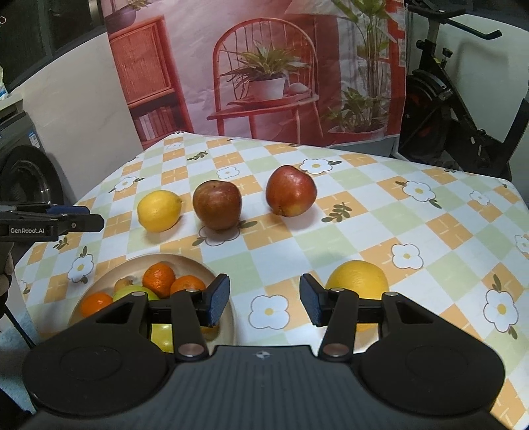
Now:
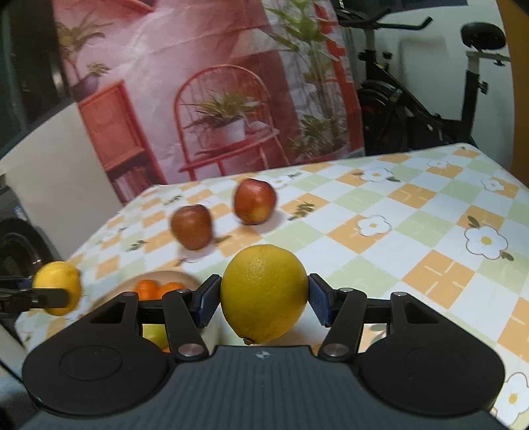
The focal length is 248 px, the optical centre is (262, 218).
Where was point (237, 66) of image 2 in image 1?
[290, 23]
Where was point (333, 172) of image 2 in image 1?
[376, 172]
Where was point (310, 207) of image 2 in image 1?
[347, 211]
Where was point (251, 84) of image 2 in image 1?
[301, 44]
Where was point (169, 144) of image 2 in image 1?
[202, 89]
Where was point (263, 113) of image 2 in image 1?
[307, 77]
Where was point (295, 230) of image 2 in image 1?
[328, 236]
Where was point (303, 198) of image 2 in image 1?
[340, 197]
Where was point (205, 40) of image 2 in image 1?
out of view
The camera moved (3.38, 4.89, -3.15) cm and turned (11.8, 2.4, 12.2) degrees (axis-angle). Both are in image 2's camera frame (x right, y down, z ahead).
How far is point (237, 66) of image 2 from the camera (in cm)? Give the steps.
Same point in image 1: (290, 23)
Lens distortion: too large to triangulate
Estimated depth: about 87.1 cm
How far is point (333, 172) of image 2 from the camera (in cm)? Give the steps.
Same point in image 1: (376, 172)
Lens distortion: too large to triangulate
Estimated depth: about 43.4 cm
